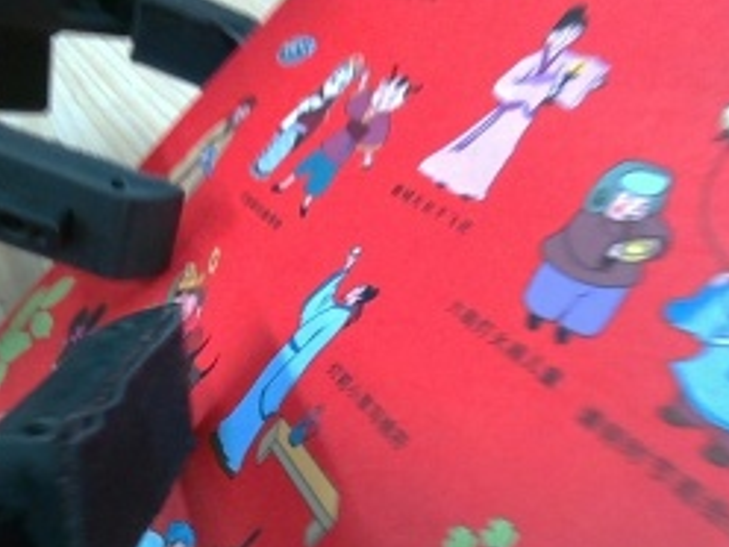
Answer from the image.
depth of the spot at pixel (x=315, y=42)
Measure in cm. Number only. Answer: 15.5
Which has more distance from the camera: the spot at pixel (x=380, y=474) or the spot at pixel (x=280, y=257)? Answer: spot at pixel (x=280, y=257)
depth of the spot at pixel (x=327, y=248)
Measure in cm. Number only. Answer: 9.9
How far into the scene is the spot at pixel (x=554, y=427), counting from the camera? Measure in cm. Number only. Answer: 6.3
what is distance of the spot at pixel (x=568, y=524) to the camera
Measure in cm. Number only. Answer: 5.7
